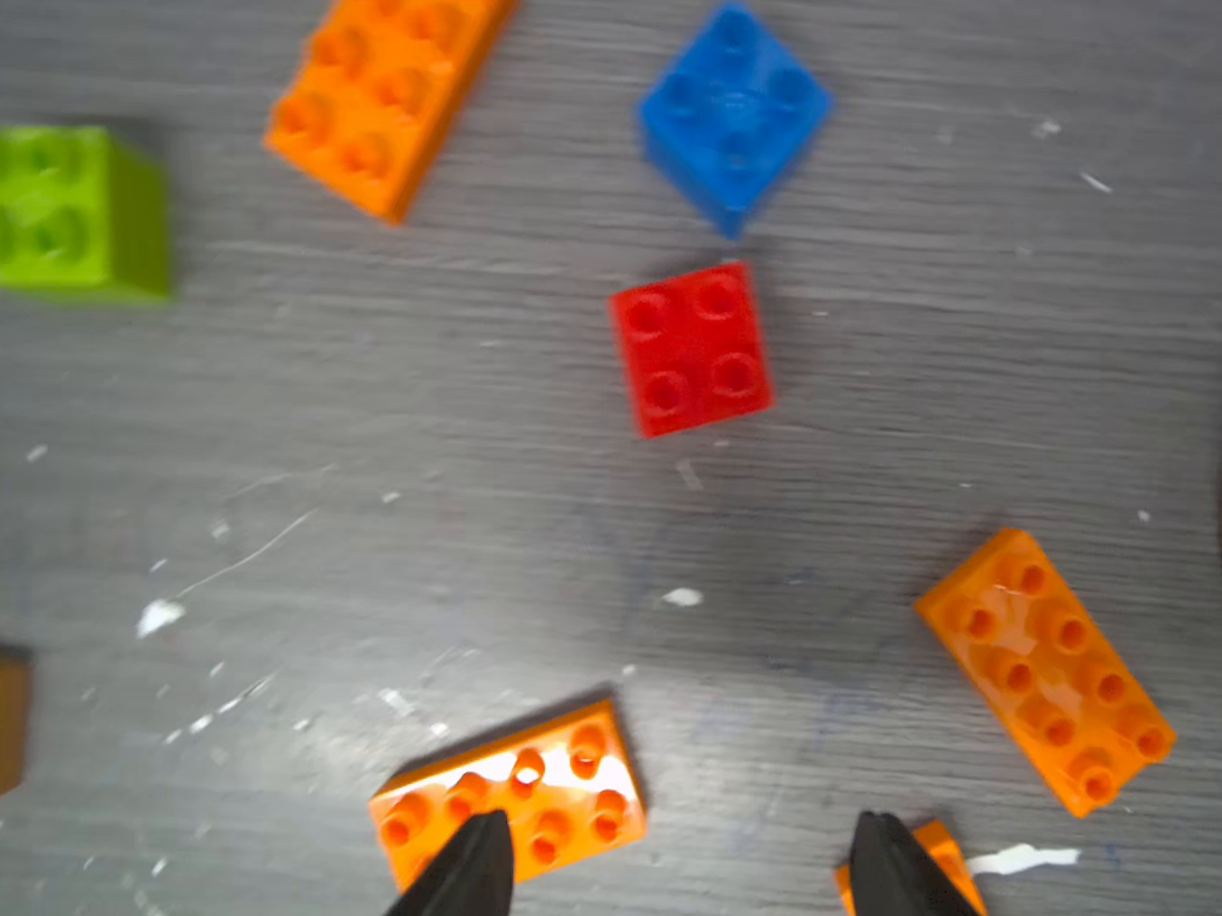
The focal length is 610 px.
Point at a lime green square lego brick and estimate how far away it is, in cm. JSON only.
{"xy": [60, 231], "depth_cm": 13.3}
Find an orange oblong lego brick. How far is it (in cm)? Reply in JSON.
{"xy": [559, 775], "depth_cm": 14.8}
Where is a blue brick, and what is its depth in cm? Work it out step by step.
Position in the image: (734, 111)
Endpoints: (671, 66), (791, 168)
Size in the image = sqrt((791 - 671)^2 + (168 - 66)^2) = 157 px
True size: about 3.2 cm
Distance = focal length * true size / size in the image = 610 * 3.2 / 157 = 12.4 cm
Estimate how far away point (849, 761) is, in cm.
15.7
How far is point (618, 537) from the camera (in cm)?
15.6
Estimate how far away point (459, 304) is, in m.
0.15
